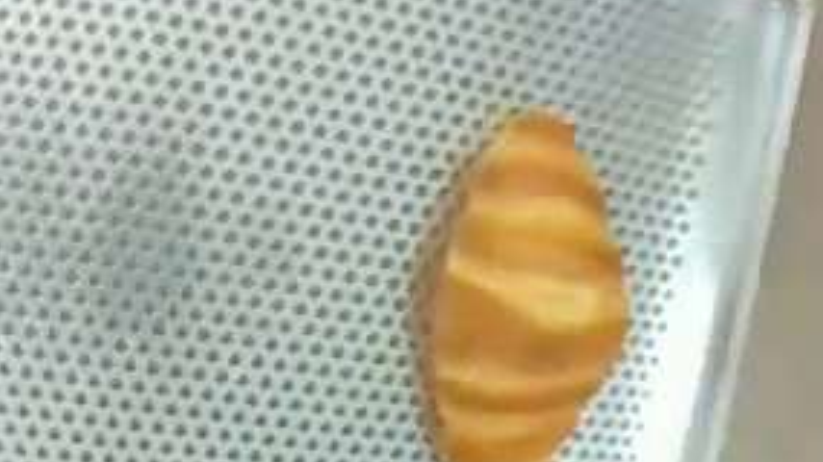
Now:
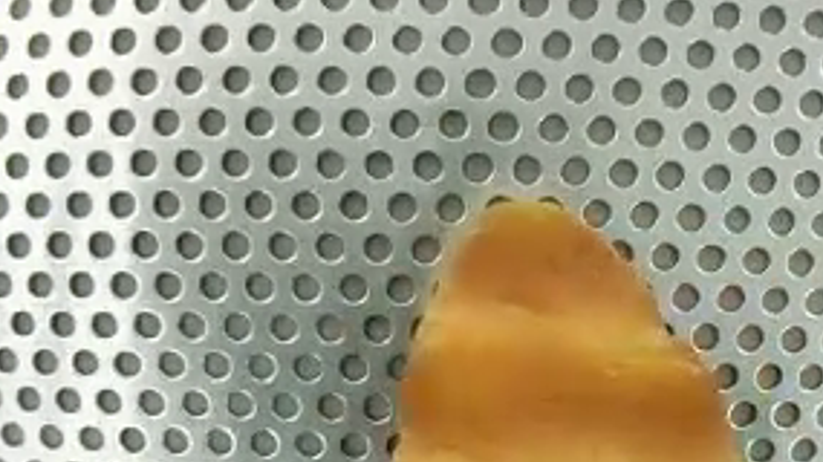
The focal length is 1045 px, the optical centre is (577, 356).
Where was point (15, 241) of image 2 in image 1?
[274, 83]
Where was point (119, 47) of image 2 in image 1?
[350, 2]
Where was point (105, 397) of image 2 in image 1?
[304, 170]
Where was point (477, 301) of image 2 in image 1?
[520, 141]
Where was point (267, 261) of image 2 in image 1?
[403, 117]
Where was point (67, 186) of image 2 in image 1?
[312, 61]
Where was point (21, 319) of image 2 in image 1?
[266, 123]
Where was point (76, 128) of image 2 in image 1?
[320, 35]
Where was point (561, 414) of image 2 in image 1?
[553, 189]
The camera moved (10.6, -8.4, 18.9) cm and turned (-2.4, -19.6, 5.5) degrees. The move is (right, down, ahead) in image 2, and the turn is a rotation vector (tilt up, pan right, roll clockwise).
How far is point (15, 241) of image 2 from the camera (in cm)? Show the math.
In image 1: (274, 83)
Lens distortion: too large to triangulate
Estimated depth ≈ 16.6 cm
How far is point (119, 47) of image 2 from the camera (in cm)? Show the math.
In image 1: (350, 2)
Lens distortion: too large to triangulate
Estimated depth ≈ 16.1 cm
